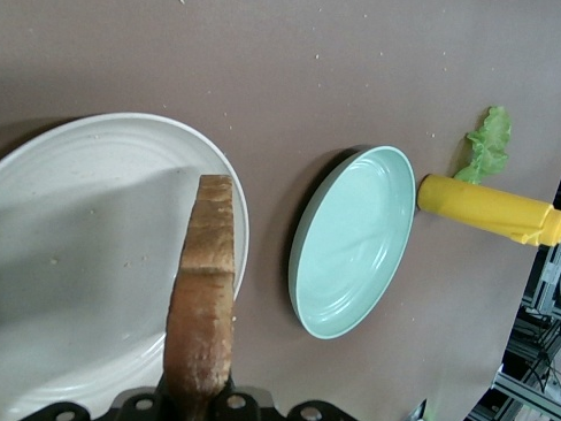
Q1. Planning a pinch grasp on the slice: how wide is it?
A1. 1.9cm

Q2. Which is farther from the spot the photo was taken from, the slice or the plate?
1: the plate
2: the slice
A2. 1: the plate

